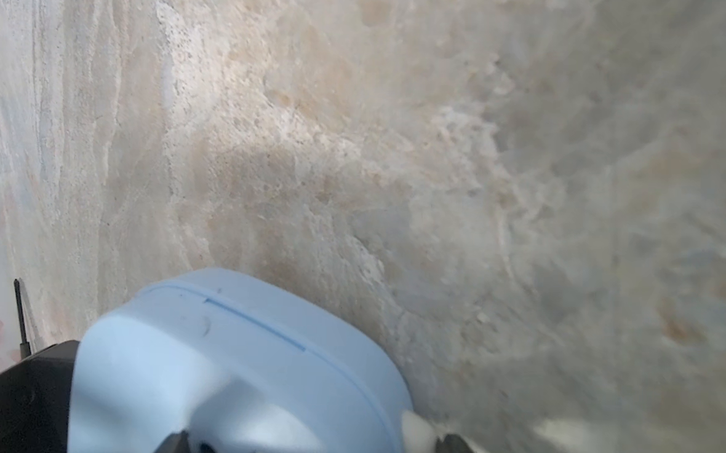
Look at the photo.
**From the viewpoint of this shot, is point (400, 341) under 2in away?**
No

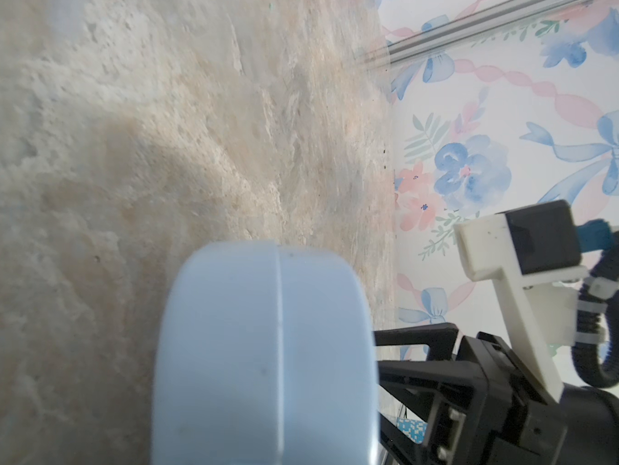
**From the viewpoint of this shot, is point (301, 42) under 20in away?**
Yes

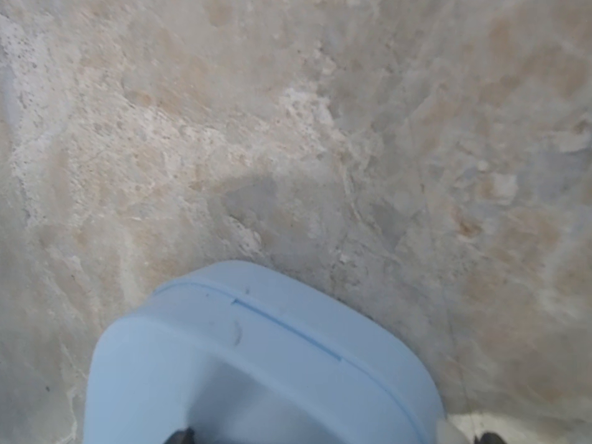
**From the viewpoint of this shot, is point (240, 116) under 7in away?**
Yes

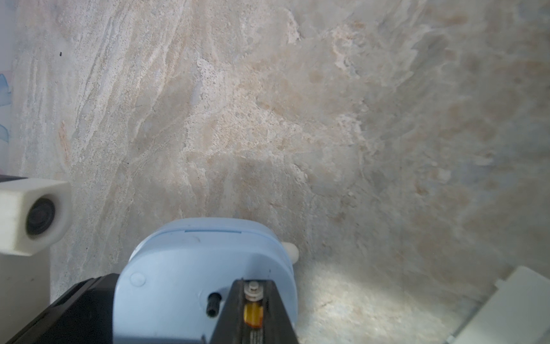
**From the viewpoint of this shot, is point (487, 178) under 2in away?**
No

